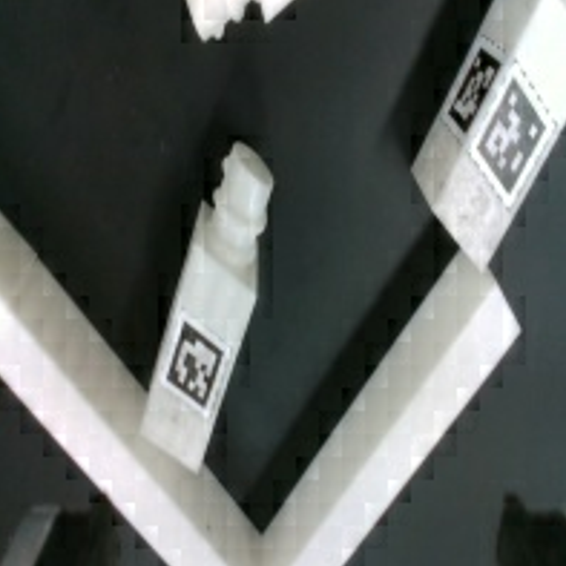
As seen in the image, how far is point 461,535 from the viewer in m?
0.28

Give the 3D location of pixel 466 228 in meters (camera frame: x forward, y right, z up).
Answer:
(0.192, 0.077, 0.013)

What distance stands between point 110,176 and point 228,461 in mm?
107

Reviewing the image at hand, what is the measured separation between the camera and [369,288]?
9.10 inches

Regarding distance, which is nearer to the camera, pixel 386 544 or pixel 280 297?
pixel 280 297

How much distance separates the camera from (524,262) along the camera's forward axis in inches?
9.15

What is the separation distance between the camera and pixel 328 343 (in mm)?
238

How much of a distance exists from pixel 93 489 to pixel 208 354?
0.338 ft

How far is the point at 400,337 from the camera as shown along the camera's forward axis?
0.24 metres

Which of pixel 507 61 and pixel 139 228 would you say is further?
pixel 139 228

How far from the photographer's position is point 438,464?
26.2cm

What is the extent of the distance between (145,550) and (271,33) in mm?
182

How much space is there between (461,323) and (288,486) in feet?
0.36

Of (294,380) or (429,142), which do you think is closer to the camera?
(429,142)

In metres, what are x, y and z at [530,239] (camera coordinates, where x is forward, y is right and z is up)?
(0.229, 0.123, 0.012)

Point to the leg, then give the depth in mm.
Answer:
(205,291), 194 mm

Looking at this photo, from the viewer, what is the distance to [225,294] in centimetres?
19.5

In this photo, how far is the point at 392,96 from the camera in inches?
8.18
